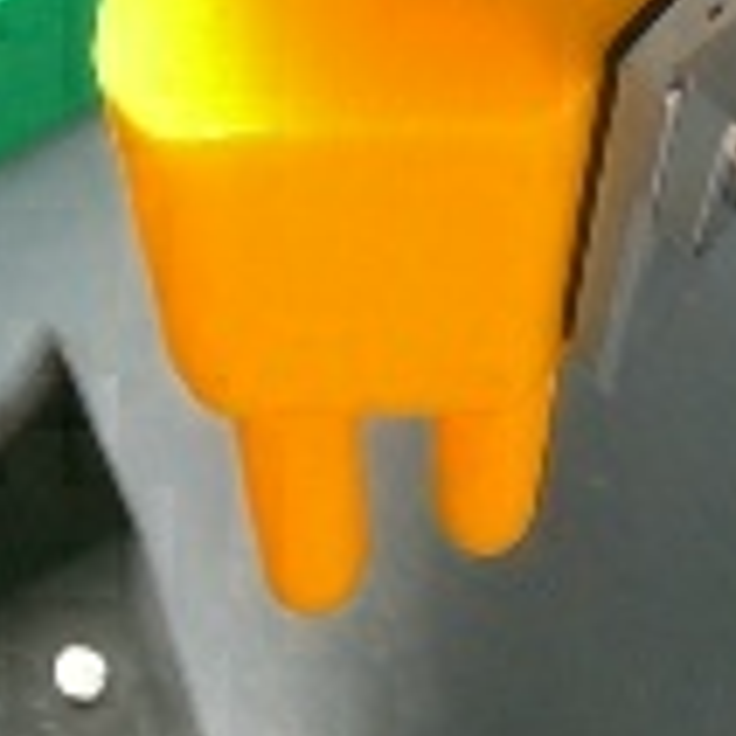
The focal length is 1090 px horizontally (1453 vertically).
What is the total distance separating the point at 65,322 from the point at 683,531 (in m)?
0.183

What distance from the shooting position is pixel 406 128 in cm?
11.2

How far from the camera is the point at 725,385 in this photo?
0.306 m

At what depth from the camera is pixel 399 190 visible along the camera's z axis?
0.118 metres

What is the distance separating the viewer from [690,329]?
31.3cm

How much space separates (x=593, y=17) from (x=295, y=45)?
33 millimetres

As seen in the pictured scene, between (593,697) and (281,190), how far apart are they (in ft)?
0.610

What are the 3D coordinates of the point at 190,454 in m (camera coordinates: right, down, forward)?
(-0.050, 0.018, 0.306)

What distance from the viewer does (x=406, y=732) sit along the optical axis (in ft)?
0.897

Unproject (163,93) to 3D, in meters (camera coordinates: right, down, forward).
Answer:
(-0.022, -0.022, 0.114)

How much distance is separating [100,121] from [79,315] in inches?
2.23

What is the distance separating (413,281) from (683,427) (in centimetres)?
19.3

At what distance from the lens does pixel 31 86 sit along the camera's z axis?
1.103 feet

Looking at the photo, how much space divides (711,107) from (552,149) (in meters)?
0.016

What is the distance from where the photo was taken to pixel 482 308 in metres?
0.131

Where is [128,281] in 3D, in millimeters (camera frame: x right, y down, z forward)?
(-73, -20, 329)

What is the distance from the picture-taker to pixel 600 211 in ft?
0.416

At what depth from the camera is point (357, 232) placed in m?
0.123
